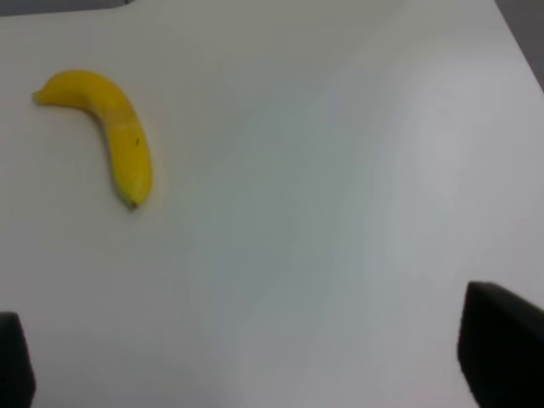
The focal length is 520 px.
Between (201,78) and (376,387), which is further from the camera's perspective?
(201,78)

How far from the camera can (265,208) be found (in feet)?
1.453

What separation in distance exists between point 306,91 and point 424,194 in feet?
0.526

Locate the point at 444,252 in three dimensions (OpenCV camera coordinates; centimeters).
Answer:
(13.4, 3.0, 41.9)

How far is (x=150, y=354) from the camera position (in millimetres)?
373

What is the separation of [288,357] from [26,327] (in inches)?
7.56

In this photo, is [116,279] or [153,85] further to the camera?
[153,85]

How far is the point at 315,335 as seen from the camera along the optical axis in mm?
381

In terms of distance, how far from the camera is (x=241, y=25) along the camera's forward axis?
1.897ft

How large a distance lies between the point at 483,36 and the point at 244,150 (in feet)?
0.981

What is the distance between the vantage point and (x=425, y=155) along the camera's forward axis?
475 millimetres

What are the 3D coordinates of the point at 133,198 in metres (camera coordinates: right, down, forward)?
(-0.117, -0.013, 0.426)

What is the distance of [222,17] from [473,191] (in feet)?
1.093

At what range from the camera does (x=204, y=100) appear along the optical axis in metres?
0.514

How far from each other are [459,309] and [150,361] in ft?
0.749

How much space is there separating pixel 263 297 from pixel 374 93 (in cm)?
24.4

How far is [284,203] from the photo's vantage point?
0.446m

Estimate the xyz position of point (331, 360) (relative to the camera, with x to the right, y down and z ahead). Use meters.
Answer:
(0.039, 0.103, 0.370)

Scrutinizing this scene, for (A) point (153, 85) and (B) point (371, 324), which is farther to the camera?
(A) point (153, 85)

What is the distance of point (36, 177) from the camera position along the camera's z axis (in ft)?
1.514

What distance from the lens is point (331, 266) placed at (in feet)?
1.352
